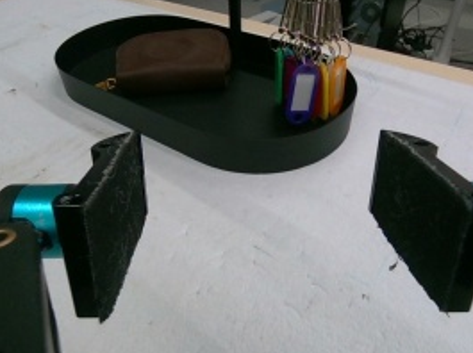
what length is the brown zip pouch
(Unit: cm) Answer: Somewhere around 10.4 centimeters.
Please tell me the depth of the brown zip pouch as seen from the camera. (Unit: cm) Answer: Depth: 35.2 centimeters.
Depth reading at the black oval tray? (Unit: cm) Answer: 26.2 centimeters from the camera.
